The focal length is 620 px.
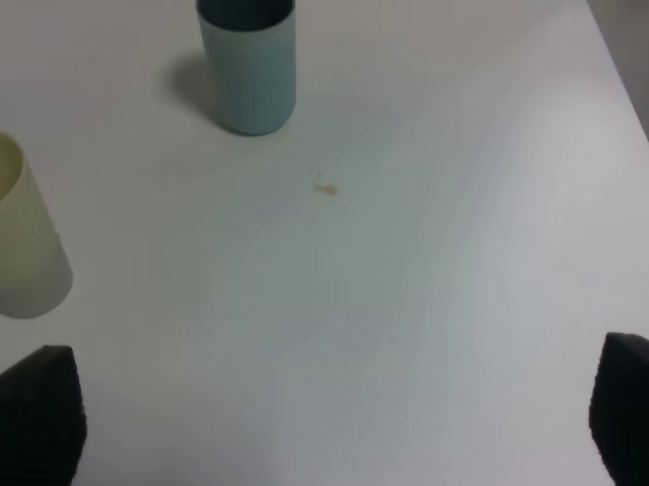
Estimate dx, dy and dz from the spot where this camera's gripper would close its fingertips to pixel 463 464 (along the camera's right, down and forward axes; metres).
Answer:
(0.073, 0.092, 0.222)

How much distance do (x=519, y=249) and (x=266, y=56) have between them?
22.3 centimetres

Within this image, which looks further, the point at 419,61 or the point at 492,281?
the point at 419,61

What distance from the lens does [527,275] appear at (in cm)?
42.3

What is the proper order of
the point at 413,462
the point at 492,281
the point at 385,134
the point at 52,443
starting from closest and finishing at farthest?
the point at 52,443 → the point at 413,462 → the point at 492,281 → the point at 385,134

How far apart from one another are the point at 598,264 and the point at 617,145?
0.131 meters

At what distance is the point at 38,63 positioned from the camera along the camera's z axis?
1.761 ft

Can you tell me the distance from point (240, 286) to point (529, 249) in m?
0.203

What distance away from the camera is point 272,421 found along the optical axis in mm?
352

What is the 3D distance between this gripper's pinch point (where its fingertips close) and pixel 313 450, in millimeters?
238

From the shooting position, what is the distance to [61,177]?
459 millimetres

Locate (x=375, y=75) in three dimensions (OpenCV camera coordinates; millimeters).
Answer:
(43, -149, 548)

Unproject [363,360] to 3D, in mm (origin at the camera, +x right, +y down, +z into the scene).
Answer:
(22, 72, 378)

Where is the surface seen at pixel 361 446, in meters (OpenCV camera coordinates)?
(0.019, 0.113, 0.346)

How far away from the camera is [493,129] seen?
0.514 m

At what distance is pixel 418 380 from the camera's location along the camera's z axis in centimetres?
37.2

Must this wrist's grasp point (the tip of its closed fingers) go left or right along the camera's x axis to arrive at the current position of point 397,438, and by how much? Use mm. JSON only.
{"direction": "right", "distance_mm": 37}

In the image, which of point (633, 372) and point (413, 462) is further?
point (413, 462)

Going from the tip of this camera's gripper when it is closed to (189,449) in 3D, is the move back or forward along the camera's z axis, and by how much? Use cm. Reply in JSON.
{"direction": "forward", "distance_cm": 22.0}

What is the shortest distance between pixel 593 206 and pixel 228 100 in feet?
0.933

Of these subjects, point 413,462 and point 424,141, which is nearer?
point 413,462

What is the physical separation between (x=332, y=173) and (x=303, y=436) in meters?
0.207

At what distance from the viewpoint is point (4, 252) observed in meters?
0.333

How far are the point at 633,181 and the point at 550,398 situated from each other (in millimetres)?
209

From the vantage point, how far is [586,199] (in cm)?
46.9

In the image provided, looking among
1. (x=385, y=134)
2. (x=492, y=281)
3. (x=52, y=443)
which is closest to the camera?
(x=52, y=443)

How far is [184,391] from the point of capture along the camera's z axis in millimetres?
361
